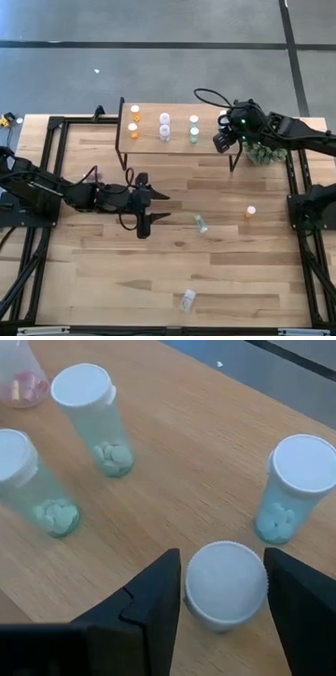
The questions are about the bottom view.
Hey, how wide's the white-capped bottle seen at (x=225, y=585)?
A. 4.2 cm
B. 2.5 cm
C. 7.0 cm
B
